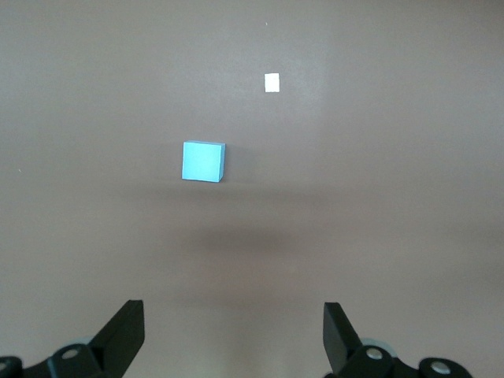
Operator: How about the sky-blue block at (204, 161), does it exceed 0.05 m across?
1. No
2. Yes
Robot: 2
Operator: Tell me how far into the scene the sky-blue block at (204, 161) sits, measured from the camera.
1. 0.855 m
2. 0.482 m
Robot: 2
